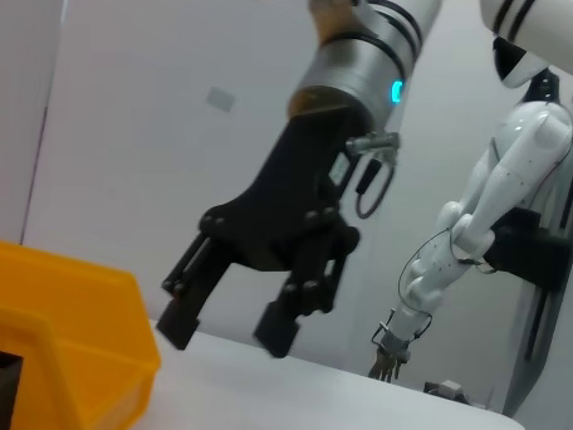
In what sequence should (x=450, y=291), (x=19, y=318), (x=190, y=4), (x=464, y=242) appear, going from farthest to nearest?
1. (x=450, y=291)
2. (x=464, y=242)
3. (x=190, y=4)
4. (x=19, y=318)

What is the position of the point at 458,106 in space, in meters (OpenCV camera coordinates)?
(0.550, -0.349, 2.463)

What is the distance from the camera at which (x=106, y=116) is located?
2.855 ft

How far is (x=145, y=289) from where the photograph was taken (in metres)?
0.89

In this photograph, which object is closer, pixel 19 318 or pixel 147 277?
pixel 19 318

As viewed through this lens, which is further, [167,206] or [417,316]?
[417,316]

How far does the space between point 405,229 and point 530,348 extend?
2.051ft

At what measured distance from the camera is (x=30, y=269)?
56.7cm

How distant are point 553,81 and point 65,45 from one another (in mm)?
1582

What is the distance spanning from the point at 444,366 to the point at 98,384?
2.05m

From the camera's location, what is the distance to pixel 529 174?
1876 mm

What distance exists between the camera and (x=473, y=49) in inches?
95.93

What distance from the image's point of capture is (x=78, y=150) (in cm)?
87.8

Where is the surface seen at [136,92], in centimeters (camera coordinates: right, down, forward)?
(-16.9, -13.8, 86.4)

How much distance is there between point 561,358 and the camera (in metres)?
2.04

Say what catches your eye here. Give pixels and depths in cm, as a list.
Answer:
- trash can (29, 346): 43.8 cm

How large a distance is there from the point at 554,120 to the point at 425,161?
25.30 inches

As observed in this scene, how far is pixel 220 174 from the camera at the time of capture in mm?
865
